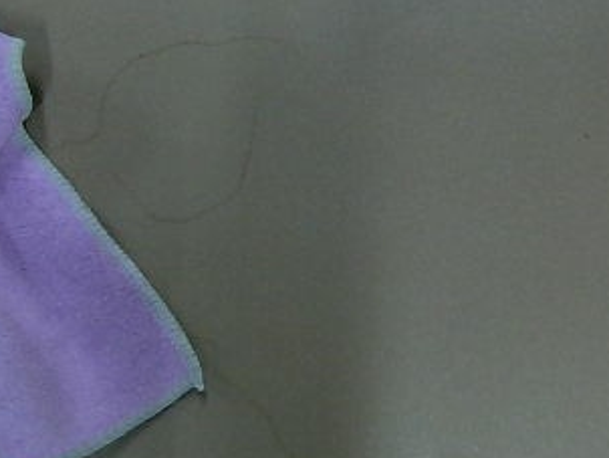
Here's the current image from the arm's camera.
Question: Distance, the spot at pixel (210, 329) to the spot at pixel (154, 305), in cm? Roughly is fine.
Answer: 2 centimeters

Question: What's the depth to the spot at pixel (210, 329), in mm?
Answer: 372 millimeters

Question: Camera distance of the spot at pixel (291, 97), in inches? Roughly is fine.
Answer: 14 inches

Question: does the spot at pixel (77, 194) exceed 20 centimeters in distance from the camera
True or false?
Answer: true

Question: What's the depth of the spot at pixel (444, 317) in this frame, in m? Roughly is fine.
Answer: 0.36 meters

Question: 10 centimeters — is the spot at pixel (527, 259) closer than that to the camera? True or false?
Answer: false

